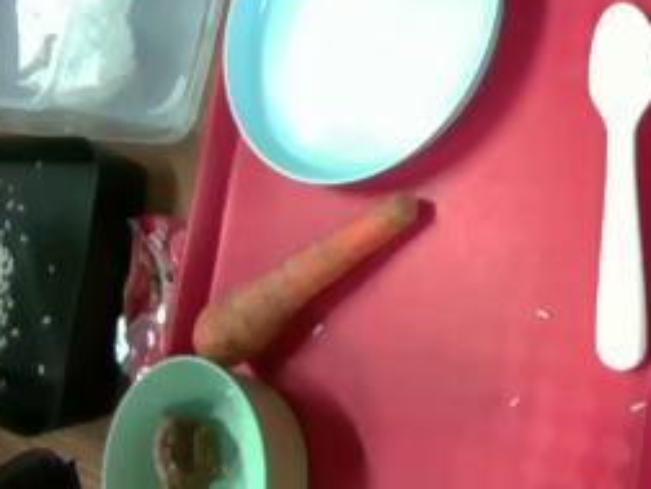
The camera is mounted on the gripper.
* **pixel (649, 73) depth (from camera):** 13.5 inches
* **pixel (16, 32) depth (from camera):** 26.9 inches
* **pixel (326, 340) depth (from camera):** 17.8 inches
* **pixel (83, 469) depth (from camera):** 22.4 inches
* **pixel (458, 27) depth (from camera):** 16.4 inches
